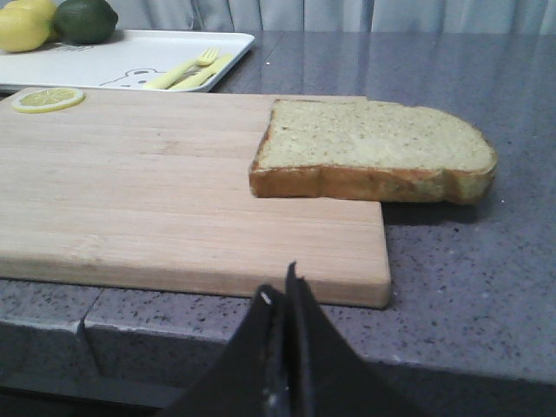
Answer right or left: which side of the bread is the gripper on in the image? left
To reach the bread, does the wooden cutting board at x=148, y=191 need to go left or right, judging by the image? right
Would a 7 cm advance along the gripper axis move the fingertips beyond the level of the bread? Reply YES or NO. NO
